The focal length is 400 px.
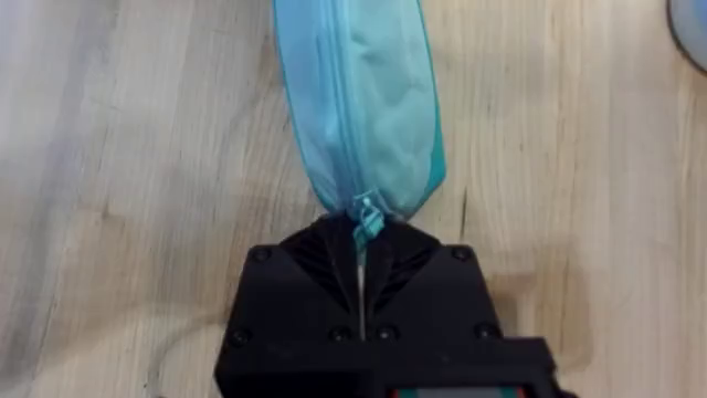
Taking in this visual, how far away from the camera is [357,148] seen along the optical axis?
178 mm

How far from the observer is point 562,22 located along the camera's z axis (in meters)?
0.269

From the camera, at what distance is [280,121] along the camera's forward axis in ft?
0.815

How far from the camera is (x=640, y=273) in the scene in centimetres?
24.7

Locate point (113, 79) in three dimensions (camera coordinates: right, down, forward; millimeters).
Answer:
(-150, -70, 246)

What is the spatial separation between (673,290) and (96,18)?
0.394 meters

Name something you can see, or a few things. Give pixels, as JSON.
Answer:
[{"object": "bag", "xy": [359, 100]}]

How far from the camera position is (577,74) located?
0.867ft

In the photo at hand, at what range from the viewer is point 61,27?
0.818ft

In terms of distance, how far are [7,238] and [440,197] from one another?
0.251 metres

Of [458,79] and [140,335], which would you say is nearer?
[140,335]

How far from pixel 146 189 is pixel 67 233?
49 millimetres

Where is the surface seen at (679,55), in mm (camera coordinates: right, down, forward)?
(216, -92, 271)

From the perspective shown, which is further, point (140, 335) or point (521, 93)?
point (521, 93)

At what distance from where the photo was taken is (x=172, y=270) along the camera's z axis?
0.231 meters

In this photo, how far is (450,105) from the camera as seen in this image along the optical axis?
0.256m

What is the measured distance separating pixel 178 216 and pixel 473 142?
184 millimetres
